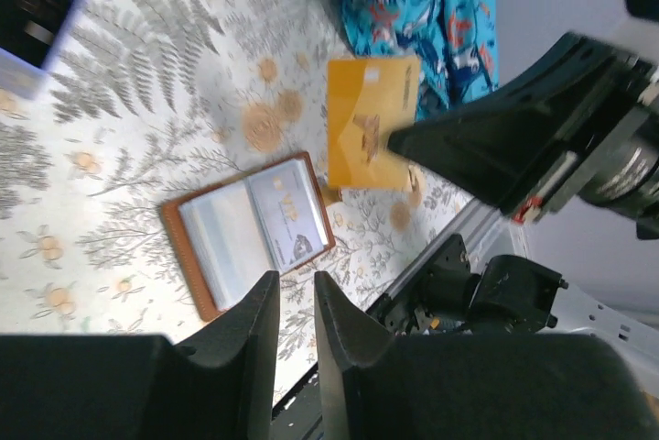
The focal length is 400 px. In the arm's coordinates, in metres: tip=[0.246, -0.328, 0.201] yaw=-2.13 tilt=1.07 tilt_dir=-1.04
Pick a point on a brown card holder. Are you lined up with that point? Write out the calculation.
Brown card holder: at (189, 275)
Going straight down, the gripper lands at: (137, 253)
Error right in the image: about 0.039 m
Error up in the image: about -0.018 m
Image right, in the arm's axes = (cos(yaw), sin(yaw)) = (cos(-2.13), sin(-2.13)) = (-0.531, -0.848)
Image up, in the arm's axes = (-sin(yaw), cos(yaw)) = (0.848, -0.531)
Move = error right * image right + error up * image up = 0.039 * (-0.531, -0.848) + (-0.018) * (0.848, -0.531) = (-0.036, -0.024) m
Goal = tip + move = (0.246, -0.328) + (-0.036, -0.024) = (0.210, -0.352) m
Length of the move = sqrt((-0.036)^2 + (-0.024)^2) = 0.043 m
Lined up (within 0.02 m)? 0.043 >= 0.02, so no
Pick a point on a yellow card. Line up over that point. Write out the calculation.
Yellow card: at (373, 82)
Going straight down, the gripper lands at: (137, 253)
Error right in the image: about 0.088 m
Error up in the image: about 0.106 m
Image right, in the arm's axes = (cos(yaw), sin(yaw)) = (cos(-2.13), sin(-2.13)) = (-0.531, -0.848)
Image up, in the arm's axes = (-sin(yaw), cos(yaw)) = (0.848, -0.531)
Move = error right * image right + error up * image up = 0.088 * (-0.531, -0.848) + 0.106 * (0.848, -0.531) = (0.043, -0.131) m
Goal = tip + move = (0.246, -0.328) + (0.043, -0.131) = (0.289, -0.459) m
Length of the move = sqrt(0.043^2 + (-0.131)^2) = 0.138 m
Already lined up (within 0.02 m)? 0.138 >= 0.02, so no
